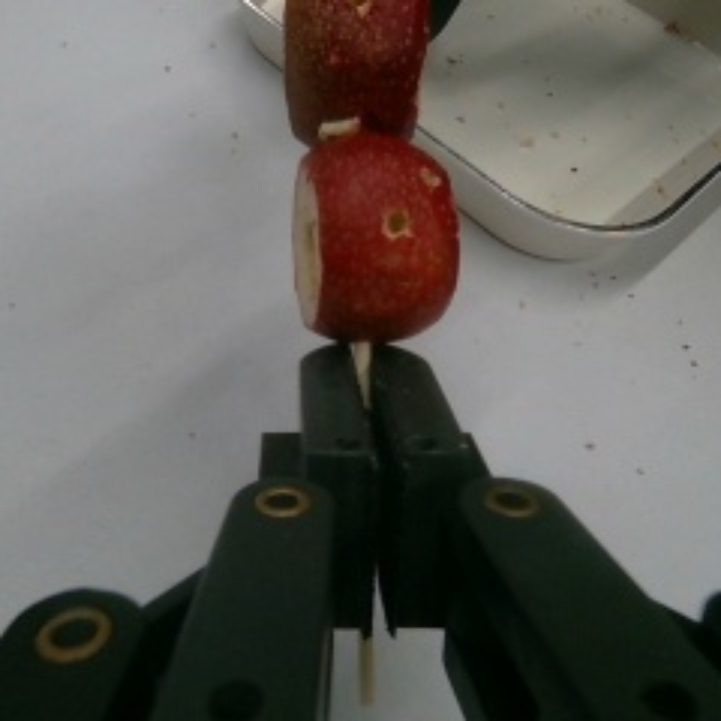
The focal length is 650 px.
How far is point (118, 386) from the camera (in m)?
0.14
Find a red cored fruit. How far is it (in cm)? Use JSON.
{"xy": [374, 217], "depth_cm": 7.8}
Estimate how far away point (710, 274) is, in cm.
17.3
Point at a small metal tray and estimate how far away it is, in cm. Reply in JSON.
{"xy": [608, 106], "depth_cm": 20.3}
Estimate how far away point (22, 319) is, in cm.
14.2
